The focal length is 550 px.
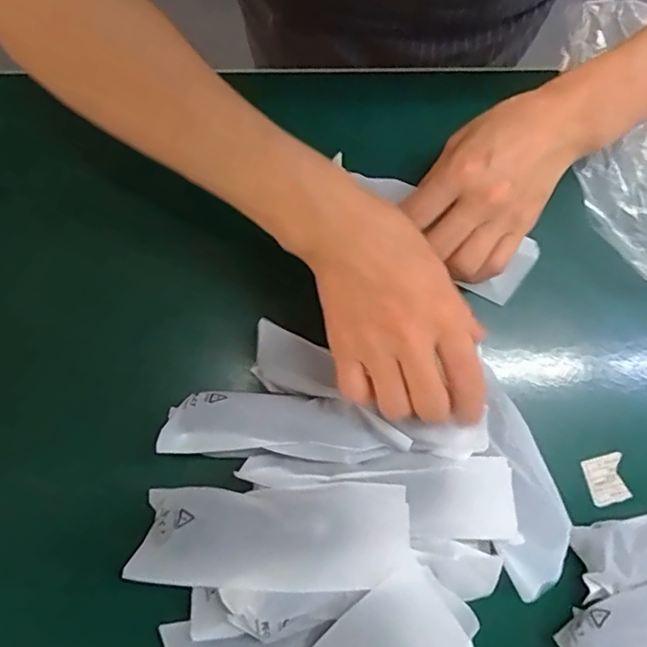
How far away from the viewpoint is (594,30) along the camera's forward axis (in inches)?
14.94

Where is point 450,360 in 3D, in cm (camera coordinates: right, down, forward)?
(6.8, 2.0, 29.4)

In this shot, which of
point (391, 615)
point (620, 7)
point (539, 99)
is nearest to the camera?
point (391, 615)

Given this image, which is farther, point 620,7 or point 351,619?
point 620,7

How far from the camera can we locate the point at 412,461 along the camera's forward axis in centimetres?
32.0

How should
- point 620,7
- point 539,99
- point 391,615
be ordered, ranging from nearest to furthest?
point 391,615
point 539,99
point 620,7

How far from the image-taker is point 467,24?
54.2 cm

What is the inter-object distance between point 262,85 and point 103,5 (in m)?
0.154

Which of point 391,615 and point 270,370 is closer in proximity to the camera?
point 391,615

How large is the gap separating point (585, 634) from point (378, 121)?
36.8 cm

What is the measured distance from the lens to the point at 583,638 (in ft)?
1.026

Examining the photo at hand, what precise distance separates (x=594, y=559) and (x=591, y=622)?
0.034 metres

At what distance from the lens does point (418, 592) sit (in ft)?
0.944

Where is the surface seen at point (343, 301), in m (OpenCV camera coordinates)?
(0.011, -0.011, 0.293)

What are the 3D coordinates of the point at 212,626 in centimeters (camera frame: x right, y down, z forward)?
(-6.2, 16.9, 30.7)

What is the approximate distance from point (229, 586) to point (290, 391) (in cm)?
11.6

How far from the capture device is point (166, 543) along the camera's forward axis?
31.0 centimetres

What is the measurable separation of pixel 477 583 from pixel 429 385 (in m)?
0.118

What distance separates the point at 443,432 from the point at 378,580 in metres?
0.090

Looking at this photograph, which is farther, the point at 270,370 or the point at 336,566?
the point at 270,370

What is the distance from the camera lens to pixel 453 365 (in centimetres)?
29.4

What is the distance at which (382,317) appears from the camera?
0.953 feet

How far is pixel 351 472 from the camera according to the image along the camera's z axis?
1.067 feet
